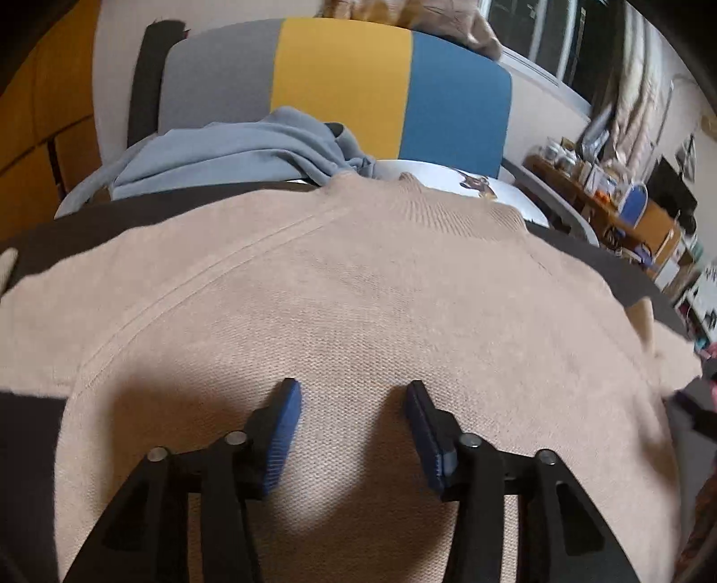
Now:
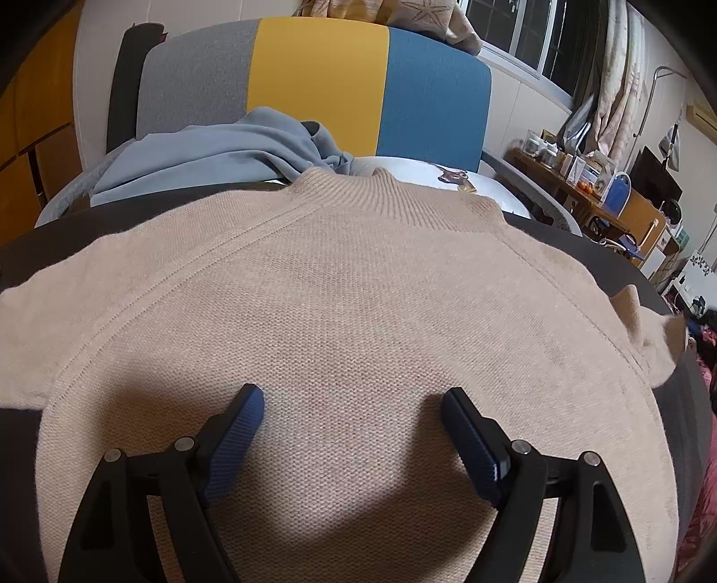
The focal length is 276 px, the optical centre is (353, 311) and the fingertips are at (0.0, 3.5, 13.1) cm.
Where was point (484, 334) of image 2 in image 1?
[507, 340]
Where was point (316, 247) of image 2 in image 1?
[350, 249]
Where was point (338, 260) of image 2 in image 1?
[371, 263]
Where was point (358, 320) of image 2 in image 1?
[392, 322]
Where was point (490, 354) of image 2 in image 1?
[513, 359]
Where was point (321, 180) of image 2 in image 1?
[351, 184]
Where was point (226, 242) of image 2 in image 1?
[262, 240]
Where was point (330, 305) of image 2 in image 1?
[365, 306]
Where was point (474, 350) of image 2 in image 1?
[499, 354]
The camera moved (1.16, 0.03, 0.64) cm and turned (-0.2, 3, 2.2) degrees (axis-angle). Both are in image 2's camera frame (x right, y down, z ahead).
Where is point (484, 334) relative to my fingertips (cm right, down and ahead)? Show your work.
Match in image 1: (507, 340)
Lens distortion: too large to triangulate
Estimated depth ≈ 15.4 cm
Right of the camera ≈ 7.9 cm
Down from the camera ≈ 1.4 cm
Offset = (right, down, depth) − fingertips = (7.9, 1.4, 15.4) − (0.0, 3.5, 13.1) = (7.9, -2.1, 2.3) cm
Between the fingers? no
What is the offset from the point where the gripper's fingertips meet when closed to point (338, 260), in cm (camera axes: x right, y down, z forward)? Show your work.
Match in image 1: (371, 263)
Lens distortion: small
Corrected for the turn = (371, 263) rotated by (0.2, -3, -2.2) degrees = (355, 262)
Shift in x = 355 − 338 = 17 px
Pixels from centre = 355 − 353 = 2 px
Depth = (focal length × move right − pixels from centre × move ahead) ÷ shift = (276 × 1.16 − 2 × 0.64) ÷ 17 = (320.16 − 1.28) ÷ 17 = 318.88 ÷ 17 = 18.8 cm
Right of the camera = (x − centre x) × depth ÷ focal length = (338 − 353) × 18.8 ÷ 276 = -1.0 cm
Down from the camera = (y − centre y) × depth ÷ focal length = (260 − 311) × 18.8 ÷ 276 = -3.5 cm
Offset = (right, down, depth) − fingertips = (-1.0, -3.5, 18.8) − (0.0, 3.5, 13.1) = (-1.0, -7.0, 5.7) cm
Between the fingers? no
